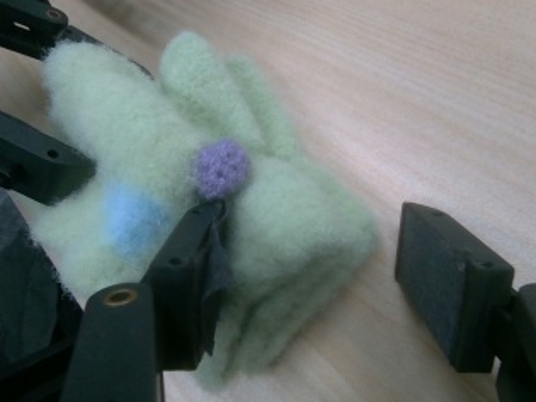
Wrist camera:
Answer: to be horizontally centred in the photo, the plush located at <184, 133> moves right.
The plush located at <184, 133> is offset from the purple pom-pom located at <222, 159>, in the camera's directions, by 1.0 cm to the left, 0.7 cm up and 0.3 cm forward.
